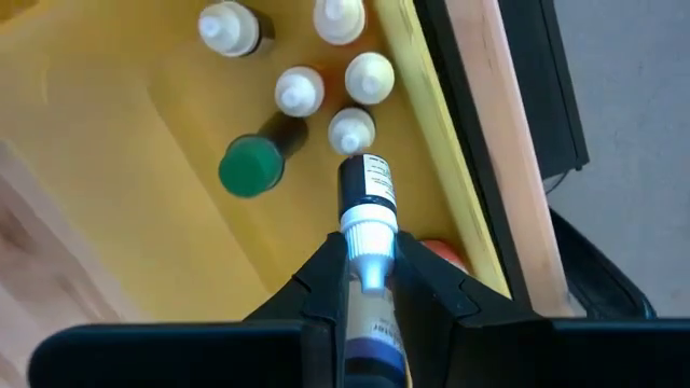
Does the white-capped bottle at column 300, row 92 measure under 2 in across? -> yes
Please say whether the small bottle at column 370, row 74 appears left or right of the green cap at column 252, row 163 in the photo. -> right
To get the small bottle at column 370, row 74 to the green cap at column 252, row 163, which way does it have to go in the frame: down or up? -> down
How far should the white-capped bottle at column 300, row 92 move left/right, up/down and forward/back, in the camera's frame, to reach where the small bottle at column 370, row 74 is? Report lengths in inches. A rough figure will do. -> right: 1 in, up: 0 in, back: 0 in
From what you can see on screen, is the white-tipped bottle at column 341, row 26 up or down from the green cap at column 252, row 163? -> up
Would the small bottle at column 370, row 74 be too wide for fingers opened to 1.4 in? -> no
